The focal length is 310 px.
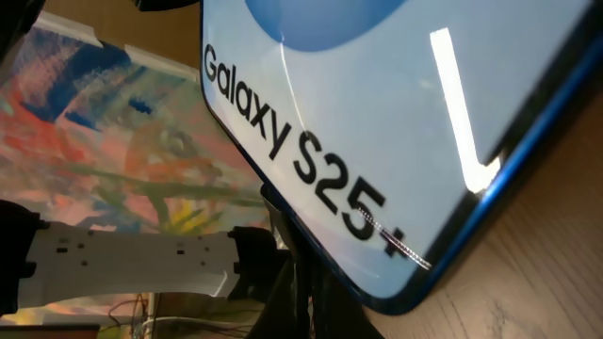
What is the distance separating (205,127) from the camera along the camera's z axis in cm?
93.3

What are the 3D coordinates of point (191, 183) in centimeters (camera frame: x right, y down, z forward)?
(-38.1, 5.5, 109.0)

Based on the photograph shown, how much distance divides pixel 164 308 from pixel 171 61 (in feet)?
3.411

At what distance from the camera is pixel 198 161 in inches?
40.28

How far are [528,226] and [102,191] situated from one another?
1144 mm

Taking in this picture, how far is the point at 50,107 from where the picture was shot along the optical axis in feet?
2.541

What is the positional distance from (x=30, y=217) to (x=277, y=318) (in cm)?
32.8

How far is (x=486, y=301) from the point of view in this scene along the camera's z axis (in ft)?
0.936

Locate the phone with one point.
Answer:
[358, 113]

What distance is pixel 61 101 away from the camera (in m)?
0.770

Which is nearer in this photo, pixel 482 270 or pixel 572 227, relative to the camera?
pixel 572 227

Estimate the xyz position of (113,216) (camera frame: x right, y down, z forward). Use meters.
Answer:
(-0.678, 0.178, 1.113)

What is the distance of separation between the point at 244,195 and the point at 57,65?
27.39 inches

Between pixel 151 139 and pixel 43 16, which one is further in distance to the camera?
pixel 151 139

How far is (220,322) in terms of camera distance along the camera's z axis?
52.61 inches

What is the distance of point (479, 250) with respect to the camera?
0.299 metres

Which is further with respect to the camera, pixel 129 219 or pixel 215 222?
pixel 215 222

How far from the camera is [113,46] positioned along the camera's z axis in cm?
71.0
